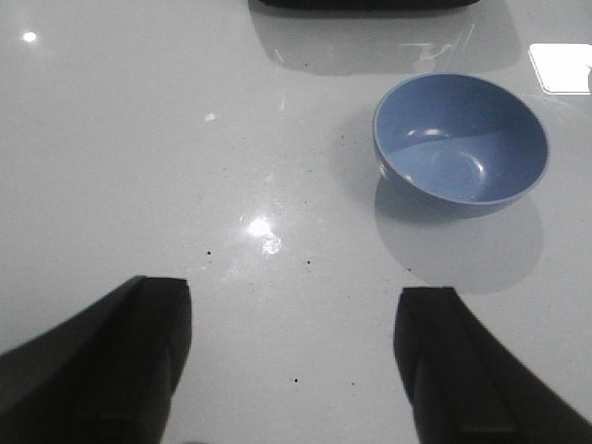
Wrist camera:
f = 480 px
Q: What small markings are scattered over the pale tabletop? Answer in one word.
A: Specks
Q: Give the depth of the blue bowl seen at (461, 147) relative to the camera. Report lengths in cm. Format: JSON
A: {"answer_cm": 42.3}
Q: Can you tell how far point (137, 431) is from the camera? Report lengths in cm. Format: JSON
A: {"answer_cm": 7.7}
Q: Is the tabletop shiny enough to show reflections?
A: Yes, the tabletop shows reflections of lights and of things on it.
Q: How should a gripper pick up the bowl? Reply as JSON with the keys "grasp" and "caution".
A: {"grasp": "pinch the rim with one finger inside and one outside", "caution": "close gently and keep it level while lifting"}
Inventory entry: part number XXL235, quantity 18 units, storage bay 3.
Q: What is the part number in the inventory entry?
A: The part number is XXL235.
